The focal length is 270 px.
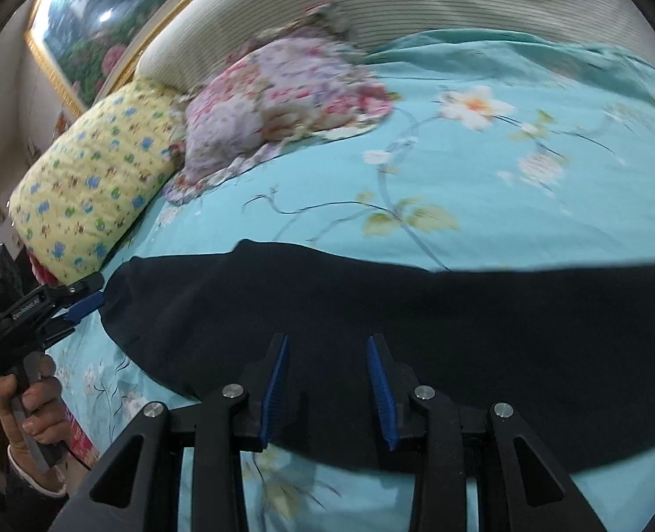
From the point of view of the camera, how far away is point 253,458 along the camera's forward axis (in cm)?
14.6

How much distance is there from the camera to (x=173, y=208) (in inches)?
18.85

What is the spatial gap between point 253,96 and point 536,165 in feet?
1.407

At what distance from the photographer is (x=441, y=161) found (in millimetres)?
252

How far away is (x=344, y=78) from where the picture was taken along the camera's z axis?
36.4 centimetres

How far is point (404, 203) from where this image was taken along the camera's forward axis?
235mm

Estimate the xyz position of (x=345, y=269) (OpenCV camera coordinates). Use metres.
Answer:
(0.013, 0.002, 0.188)

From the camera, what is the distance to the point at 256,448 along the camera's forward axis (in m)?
0.062

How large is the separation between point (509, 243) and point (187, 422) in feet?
0.700

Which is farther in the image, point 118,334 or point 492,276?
point 118,334

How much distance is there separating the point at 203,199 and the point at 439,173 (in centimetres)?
38.7

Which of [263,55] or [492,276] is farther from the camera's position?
[263,55]

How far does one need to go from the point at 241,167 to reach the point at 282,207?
176 mm

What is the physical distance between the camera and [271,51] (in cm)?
36.1

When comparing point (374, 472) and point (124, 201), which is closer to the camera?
point (374, 472)

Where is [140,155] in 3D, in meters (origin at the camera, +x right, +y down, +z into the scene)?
(-0.419, -0.251, 0.464)

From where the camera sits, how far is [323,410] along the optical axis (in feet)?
0.468
